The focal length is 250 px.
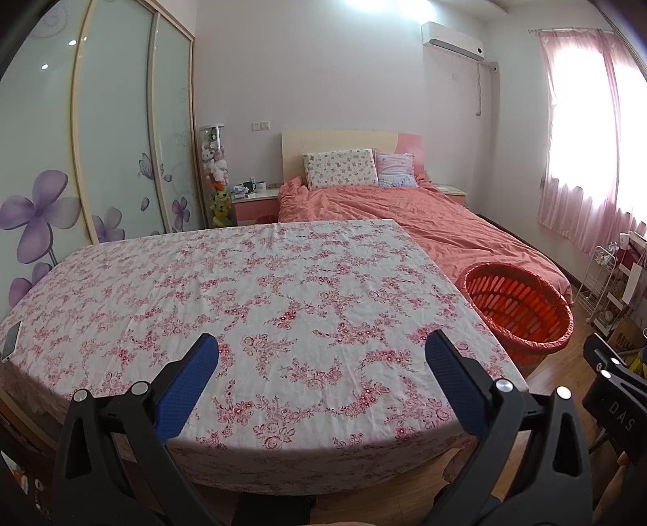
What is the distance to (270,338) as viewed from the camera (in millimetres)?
311

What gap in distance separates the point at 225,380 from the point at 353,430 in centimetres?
15.1

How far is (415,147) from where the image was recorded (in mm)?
2346

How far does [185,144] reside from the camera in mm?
1878

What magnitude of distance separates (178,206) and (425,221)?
1894 mm

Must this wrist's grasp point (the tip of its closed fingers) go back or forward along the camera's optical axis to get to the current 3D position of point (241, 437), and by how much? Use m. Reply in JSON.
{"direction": "forward", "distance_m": 0.058}

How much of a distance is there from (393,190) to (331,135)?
815mm

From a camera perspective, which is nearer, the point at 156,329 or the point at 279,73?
the point at 156,329

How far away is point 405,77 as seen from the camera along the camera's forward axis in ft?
6.69

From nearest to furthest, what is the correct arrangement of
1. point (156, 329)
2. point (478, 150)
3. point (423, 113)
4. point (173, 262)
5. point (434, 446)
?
point (434, 446) → point (156, 329) → point (173, 262) → point (423, 113) → point (478, 150)

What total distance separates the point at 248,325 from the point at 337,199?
166.3 centimetres

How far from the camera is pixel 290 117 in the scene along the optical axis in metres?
2.14

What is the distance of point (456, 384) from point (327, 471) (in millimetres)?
229

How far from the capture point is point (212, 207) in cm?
223.1

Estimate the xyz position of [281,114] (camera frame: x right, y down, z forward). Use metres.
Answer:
(-0.398, -1.455, 2.108)

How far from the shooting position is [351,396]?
0.23m

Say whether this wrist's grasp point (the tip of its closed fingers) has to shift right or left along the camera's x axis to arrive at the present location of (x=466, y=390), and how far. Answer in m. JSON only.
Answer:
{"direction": "right", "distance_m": 0.053}

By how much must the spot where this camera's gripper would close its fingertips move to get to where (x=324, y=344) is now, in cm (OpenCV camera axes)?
(0.3, 6.6, 17.3)

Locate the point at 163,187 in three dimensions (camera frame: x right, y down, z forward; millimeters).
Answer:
(-1174, -562, 1518)

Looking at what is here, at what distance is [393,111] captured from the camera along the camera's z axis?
2.22 metres

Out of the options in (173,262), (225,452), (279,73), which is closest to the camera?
(225,452)

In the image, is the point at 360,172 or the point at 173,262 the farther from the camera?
the point at 360,172

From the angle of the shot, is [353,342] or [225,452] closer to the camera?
[225,452]

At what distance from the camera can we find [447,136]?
2398 mm

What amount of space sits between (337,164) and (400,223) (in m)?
1.04

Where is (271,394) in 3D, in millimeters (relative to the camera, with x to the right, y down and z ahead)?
(-54, 138, 237)

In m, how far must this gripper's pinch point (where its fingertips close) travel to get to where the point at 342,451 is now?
0.15
